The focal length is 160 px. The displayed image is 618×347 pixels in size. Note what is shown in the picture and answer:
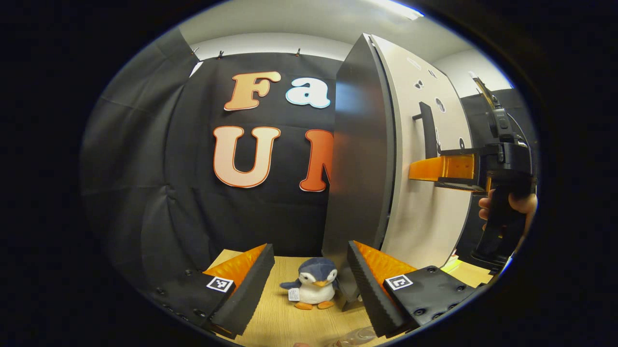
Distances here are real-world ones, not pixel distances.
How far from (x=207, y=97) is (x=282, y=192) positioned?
738mm

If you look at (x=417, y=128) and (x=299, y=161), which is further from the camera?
(x=299, y=161)

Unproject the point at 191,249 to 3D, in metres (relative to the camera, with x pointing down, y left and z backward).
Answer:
(0.461, 0.644, -0.579)

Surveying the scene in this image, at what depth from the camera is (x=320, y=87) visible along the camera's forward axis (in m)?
0.740

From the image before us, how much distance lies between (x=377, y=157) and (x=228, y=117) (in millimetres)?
717

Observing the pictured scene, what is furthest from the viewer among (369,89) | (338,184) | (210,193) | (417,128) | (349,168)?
(210,193)

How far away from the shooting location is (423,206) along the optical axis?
221mm

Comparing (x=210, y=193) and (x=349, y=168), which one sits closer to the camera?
(x=349, y=168)

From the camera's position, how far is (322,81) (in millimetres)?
746

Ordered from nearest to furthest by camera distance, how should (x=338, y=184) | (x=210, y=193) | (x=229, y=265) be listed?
(x=229, y=265)
(x=338, y=184)
(x=210, y=193)

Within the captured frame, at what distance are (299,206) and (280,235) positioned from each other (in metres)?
0.187

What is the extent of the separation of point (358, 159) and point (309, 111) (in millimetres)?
498

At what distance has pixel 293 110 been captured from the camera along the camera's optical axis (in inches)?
27.43

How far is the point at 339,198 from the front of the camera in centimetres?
45.5

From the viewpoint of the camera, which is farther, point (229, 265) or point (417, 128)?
point (417, 128)

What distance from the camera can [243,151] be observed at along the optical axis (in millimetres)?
649

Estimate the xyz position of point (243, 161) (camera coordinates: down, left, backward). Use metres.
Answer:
(-0.075, 0.289, -0.648)

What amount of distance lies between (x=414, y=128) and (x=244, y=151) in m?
0.648

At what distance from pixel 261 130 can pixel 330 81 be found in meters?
0.546

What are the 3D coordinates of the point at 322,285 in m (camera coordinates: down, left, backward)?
(0.307, -0.035, -0.292)

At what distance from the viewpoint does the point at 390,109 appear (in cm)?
22.9

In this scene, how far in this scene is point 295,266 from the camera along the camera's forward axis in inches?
22.28

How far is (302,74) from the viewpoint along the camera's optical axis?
73.1 centimetres
